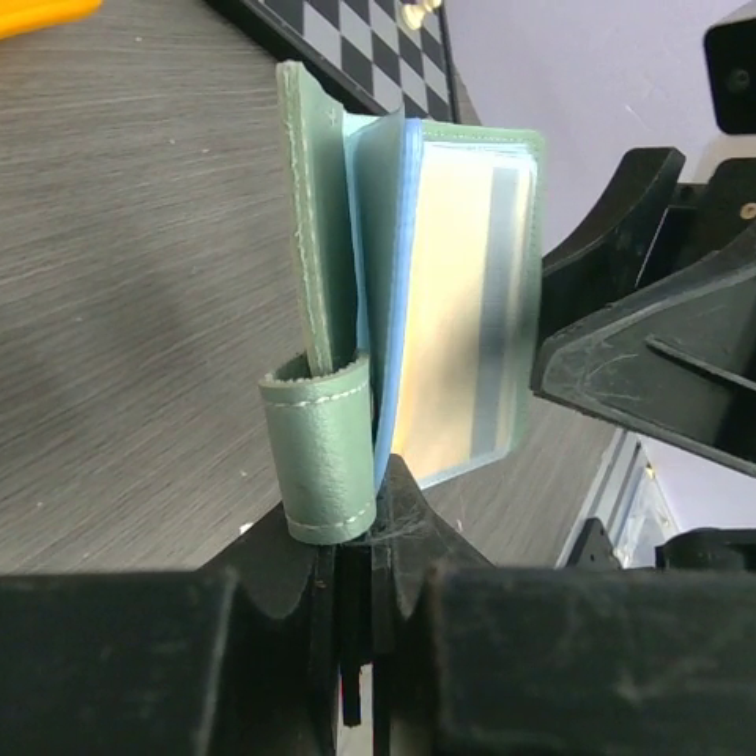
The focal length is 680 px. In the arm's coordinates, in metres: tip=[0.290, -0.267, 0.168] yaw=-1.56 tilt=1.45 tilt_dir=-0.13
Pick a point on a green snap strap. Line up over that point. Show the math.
Green snap strap: at (317, 408)
Where the gripper would land: (33, 576)
Error right in the picture ~ -0.046 m, after correcting for the viewing angle (in raw pixels, the point is right of the landing spot)
Error up in the picture ~ -0.018 m, after correcting for the viewing angle (in raw pixels, the point is above the landing spot)
Picture right, in the arm's axes = (cos(yaw), sin(yaw)) = (cos(-1.56), sin(-1.56)) = (0.011, -1.000)
Picture up, in the arm's axes = (-sin(yaw), cos(yaw)) = (1.000, 0.011)
Move = error right * picture right + error up * picture up = -0.046 * (0.011, -1.000) + (-0.018) * (1.000, 0.011) = (-0.019, 0.046) m
New position = tip + move = (0.290, -0.267) + (-0.019, 0.046) = (0.271, -0.221) m
Distance to move = sqrt((-0.019)**2 + 0.046**2) = 0.050 m
Lined up before moving (within 0.02 m)? 0.050 >= 0.02, so no
